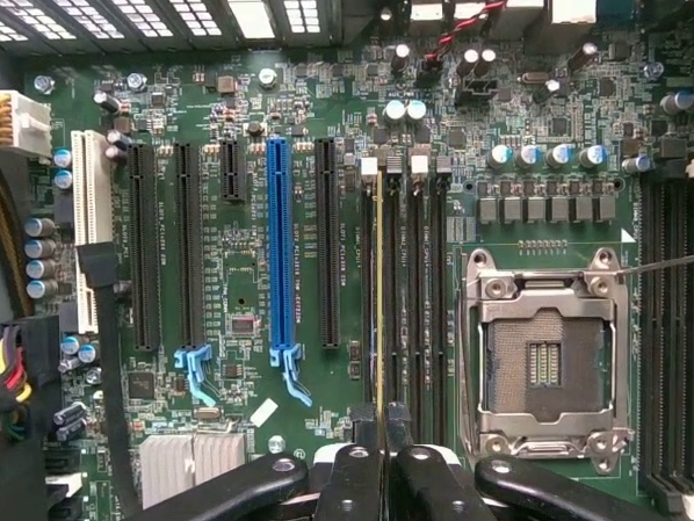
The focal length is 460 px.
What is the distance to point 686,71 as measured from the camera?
201 mm

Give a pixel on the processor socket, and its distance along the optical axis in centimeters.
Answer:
[547,356], 20.3 centimeters

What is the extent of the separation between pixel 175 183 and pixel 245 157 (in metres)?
0.033

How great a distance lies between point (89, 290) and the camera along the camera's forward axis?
0.626ft

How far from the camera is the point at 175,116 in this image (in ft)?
0.667

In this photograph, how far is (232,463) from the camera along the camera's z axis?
19.8cm

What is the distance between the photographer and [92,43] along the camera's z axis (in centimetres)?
19.3

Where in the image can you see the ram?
(381,282)

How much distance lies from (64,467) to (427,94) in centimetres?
23.2

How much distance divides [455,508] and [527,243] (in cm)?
14.4

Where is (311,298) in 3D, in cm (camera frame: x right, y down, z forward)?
(-1.6, 1.7, 20.4)

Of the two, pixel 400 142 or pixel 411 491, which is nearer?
pixel 411 491

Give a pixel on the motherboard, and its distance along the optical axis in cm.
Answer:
[246,272], 20.5 cm

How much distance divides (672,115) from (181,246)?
224mm

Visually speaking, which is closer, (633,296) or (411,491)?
(411,491)

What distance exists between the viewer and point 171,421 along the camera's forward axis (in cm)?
20.7

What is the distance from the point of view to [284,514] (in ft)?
0.307

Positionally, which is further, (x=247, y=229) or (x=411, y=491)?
(x=247, y=229)

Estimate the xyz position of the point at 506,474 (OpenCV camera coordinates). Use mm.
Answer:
(34, 46, 96)

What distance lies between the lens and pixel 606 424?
19.9 cm
